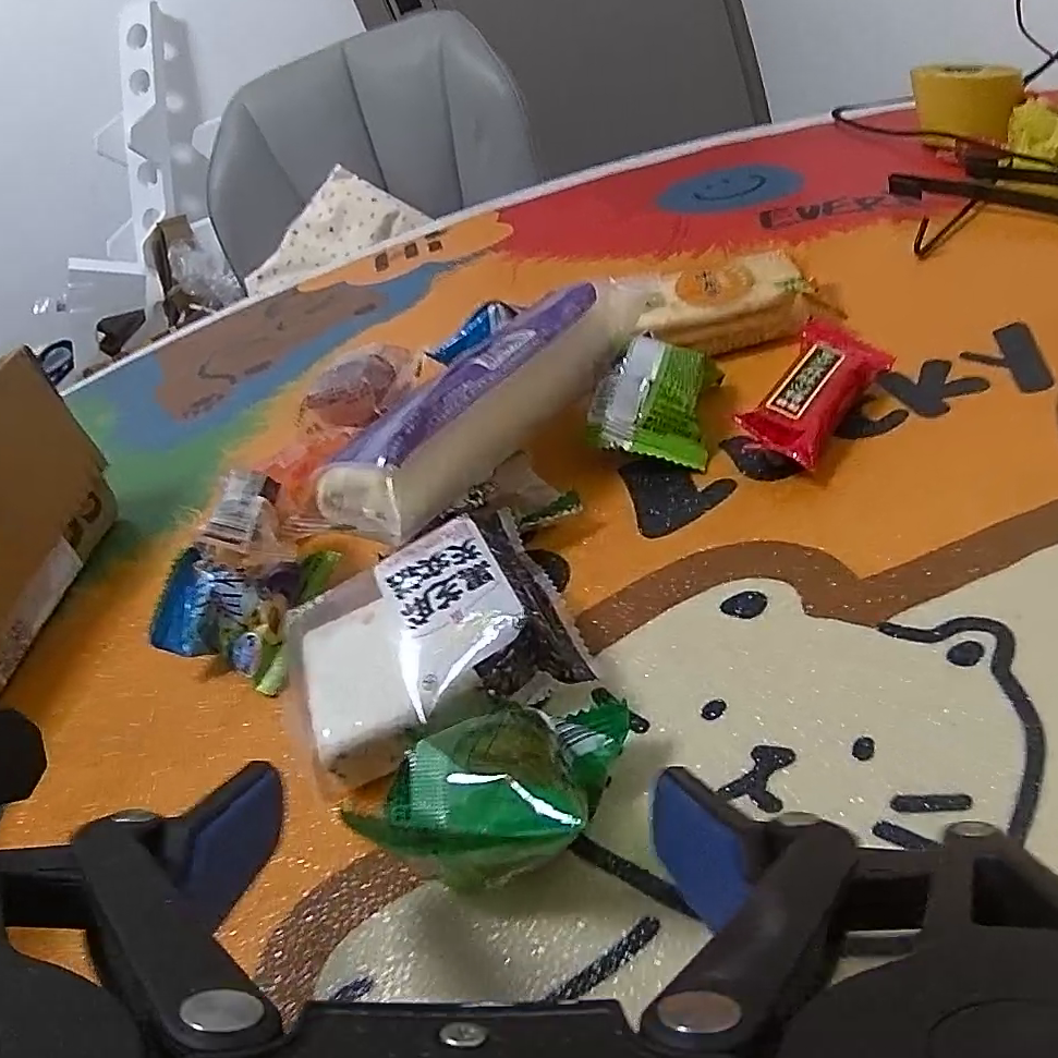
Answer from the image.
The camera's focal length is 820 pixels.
Using a depth slice that isolates whichever of the red wrapper and the green candy packet at [495, 790] is nearer, would the slice contain the green candy packet at [495, 790]?
Answer:
yes
Exchanging the white rice cake packet at [397, 670] with the red wrapper, does the red wrapper travel toward the image's left or right side?
Answer:
left
If a scanner read this picture from top to bottom, which of the red wrapper or the white rice cake packet at [397, 670] would get scanned last?
Answer:
the white rice cake packet
Suppose a light puff of air blows the green candy packet at [495, 790] slightly toward the camera's right. Do the green candy packet at [495, 790] and the red wrapper end up closer together or further apart?
Answer:
closer together
If the photo is trimmed a little at a time from the bottom, which of the red wrapper or the white rice cake packet at [397, 670] gets cut off first?
Answer:
the white rice cake packet
Would the red wrapper need a longer hook than the green candy packet at [495, 790] to pull it in to the camera?
Answer:
yes
